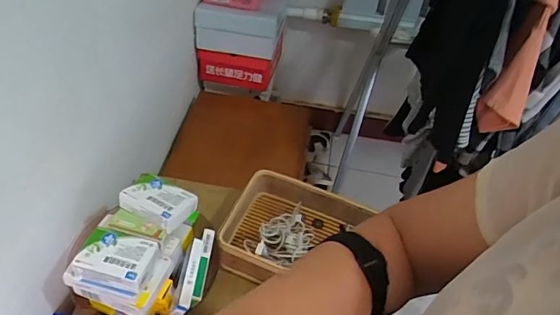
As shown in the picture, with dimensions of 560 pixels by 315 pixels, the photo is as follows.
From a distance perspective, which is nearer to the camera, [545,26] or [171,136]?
[545,26]

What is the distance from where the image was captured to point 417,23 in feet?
3.83

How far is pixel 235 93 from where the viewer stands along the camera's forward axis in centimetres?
141.1

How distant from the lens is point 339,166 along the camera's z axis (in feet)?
5.65

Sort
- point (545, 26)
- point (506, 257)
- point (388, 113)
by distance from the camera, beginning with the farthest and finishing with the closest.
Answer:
point (388, 113)
point (545, 26)
point (506, 257)

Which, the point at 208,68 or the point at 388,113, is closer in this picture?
the point at 208,68

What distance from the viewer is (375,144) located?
1.83 metres

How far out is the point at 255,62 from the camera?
4.370 ft

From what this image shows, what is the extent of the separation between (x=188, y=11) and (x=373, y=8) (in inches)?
24.09

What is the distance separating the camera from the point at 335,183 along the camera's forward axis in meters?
1.68

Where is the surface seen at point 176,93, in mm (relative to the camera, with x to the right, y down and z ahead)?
(-308, -191, 1307)

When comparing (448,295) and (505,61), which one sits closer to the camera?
(448,295)

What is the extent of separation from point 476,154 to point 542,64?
0.750 feet

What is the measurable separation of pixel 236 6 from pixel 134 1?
35.6 centimetres

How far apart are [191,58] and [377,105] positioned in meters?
0.84

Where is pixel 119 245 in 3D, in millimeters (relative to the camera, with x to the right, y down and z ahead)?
(-239, 131, 653)

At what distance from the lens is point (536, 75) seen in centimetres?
73.9

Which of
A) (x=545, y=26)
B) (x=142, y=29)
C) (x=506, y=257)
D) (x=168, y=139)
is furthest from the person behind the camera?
(x=168, y=139)

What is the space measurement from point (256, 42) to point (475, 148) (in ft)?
2.23

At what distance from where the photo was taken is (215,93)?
1406 millimetres

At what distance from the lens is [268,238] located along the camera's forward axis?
79.9cm

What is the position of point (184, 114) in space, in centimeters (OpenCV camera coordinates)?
(-29.9, -13.5, 137.6)

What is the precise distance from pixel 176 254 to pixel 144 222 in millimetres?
78
